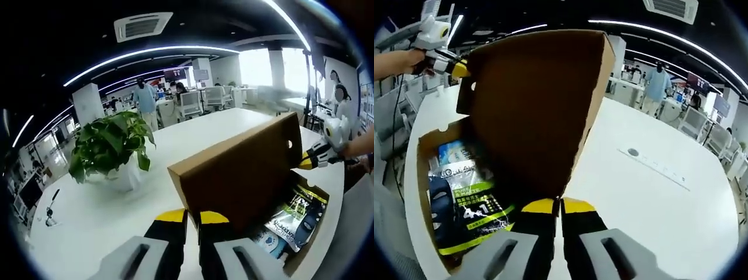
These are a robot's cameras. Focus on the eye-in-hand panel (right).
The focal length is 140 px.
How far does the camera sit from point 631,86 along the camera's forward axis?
247.7cm

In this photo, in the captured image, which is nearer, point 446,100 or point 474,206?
point 474,206

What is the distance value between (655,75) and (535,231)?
2.732 meters

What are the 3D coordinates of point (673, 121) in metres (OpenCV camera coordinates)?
(2.273, -0.365, 1.995)

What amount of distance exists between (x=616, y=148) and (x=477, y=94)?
404 mm

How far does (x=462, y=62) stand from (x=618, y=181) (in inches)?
17.55

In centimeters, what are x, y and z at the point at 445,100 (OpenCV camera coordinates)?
(-80.5, -27.5, 64.9)

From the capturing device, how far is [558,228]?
0.185m

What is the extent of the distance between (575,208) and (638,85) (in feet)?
17.613

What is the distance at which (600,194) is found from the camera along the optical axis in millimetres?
251

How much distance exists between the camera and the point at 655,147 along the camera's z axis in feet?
1.404

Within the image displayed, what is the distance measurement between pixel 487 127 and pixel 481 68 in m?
0.133

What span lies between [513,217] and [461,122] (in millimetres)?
260

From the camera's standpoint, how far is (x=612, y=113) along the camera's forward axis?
65.7 centimetres

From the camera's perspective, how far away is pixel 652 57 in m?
4.234

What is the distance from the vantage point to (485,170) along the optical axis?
0.645 ft

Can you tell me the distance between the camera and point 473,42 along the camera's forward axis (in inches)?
160.14

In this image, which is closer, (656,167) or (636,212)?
(636,212)

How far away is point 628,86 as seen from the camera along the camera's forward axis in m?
2.505

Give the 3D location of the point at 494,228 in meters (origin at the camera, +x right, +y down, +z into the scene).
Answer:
(-0.073, 0.099, 0.113)

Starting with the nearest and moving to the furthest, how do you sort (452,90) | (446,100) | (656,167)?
(656,167)
(446,100)
(452,90)

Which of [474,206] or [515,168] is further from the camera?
[515,168]

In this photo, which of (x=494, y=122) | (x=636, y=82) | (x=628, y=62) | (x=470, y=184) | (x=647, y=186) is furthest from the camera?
(x=628, y=62)
